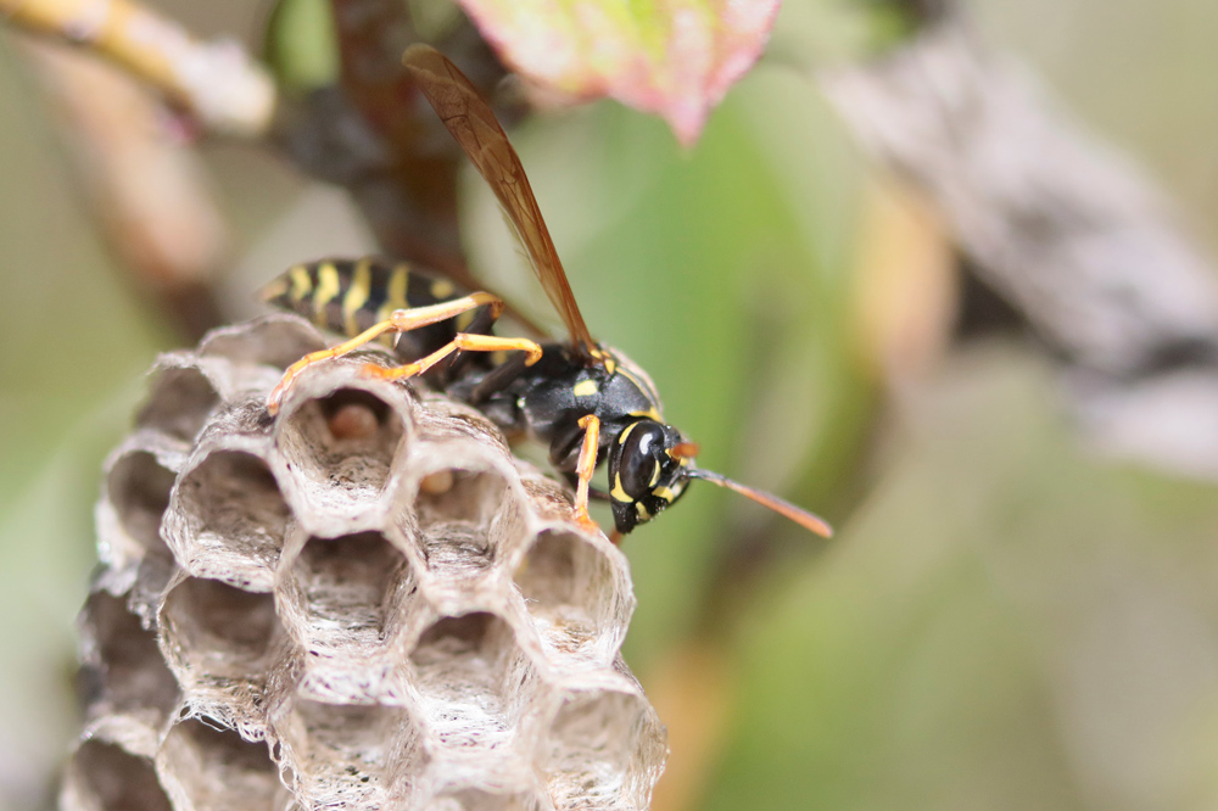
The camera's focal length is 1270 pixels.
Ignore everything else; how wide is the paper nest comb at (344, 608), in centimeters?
2.0 cm.

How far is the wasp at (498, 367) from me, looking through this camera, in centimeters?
5.2 cm.

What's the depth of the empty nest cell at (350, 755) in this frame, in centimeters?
4.3 cm.

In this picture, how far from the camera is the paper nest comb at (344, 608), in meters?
0.044 m.

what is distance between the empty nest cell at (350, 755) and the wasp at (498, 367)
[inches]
0.7 in.

